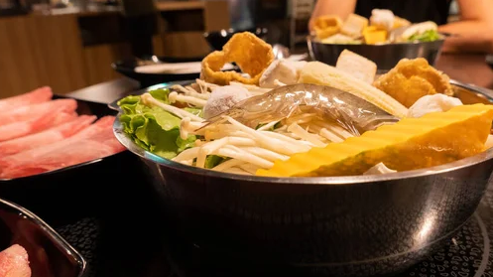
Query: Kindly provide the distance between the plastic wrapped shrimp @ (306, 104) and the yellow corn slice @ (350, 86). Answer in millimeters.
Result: Best guess: 42 mm.
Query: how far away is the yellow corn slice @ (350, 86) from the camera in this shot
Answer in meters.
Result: It's 0.292 m away.
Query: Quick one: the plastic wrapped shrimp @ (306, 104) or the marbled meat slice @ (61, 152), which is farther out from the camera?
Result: The marbled meat slice is more distant.
